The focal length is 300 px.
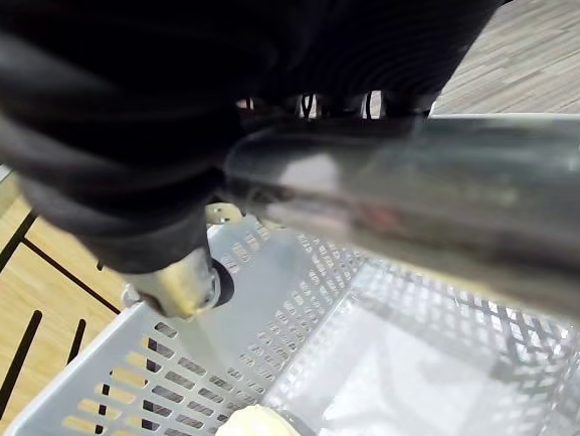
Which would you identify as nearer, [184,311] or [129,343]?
[184,311]

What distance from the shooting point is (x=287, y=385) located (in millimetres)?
303

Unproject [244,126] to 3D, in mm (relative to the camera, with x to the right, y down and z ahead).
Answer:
(-11, -23, 77)

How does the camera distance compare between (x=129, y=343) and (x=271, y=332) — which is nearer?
(x=129, y=343)

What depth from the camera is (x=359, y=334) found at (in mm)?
319

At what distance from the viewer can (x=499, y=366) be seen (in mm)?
270

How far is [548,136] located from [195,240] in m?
0.07

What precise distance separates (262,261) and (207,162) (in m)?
0.20

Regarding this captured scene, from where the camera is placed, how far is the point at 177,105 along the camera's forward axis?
0.169 feet

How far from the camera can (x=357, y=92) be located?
3.02 inches

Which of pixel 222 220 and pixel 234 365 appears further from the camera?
pixel 234 365

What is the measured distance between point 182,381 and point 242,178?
205 millimetres

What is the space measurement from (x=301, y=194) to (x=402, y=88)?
0.04 metres

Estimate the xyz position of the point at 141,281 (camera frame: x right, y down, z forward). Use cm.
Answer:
(-4.2, 1.8, 8.3)

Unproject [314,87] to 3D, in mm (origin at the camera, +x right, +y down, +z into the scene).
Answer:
(6, -31, 73)

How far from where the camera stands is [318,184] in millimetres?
64

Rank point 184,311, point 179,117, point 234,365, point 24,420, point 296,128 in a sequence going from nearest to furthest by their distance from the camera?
point 179,117
point 296,128
point 184,311
point 24,420
point 234,365

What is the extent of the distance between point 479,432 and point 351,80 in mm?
302

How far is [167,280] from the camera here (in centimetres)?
8.5

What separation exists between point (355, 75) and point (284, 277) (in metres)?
0.23

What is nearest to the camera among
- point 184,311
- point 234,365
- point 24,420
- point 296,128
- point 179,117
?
point 179,117

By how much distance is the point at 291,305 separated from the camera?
0.971ft

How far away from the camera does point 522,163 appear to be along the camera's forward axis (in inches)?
1.79
